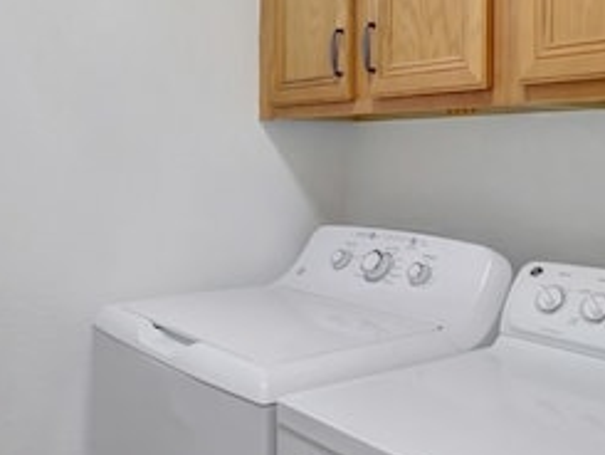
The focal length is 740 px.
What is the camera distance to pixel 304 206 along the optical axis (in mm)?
2091

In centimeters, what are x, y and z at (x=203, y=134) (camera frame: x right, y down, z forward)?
(-25, -24, 186)

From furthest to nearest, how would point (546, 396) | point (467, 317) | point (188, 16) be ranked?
point (188, 16), point (467, 317), point (546, 396)

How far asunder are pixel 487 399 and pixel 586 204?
2.02 ft

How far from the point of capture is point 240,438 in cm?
122

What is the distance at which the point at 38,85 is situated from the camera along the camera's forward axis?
1613 millimetres

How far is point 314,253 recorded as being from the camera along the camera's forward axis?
1.94m

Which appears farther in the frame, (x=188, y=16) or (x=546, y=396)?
(x=188, y=16)

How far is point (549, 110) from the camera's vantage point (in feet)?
5.29

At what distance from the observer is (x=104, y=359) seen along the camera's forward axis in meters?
1.68

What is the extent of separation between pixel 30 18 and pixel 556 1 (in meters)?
1.09

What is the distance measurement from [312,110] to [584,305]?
2.46 ft

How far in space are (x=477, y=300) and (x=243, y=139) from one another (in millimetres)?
745

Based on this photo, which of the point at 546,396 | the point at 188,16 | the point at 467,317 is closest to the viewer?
the point at 546,396

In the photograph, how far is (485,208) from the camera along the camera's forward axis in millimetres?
1826

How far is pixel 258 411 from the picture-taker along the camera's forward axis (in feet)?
3.89

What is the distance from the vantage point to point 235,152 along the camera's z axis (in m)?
1.92

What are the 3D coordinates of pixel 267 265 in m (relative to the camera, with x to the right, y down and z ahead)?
(-0.10, 0.10, 2.02)

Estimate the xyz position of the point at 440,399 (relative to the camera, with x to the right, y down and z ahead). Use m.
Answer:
(0.21, 0.25, 1.18)

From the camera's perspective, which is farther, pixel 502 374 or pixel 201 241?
pixel 201 241

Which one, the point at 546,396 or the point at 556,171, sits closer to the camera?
the point at 546,396

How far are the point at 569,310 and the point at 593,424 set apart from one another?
0.32 meters

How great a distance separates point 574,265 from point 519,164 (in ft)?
1.08
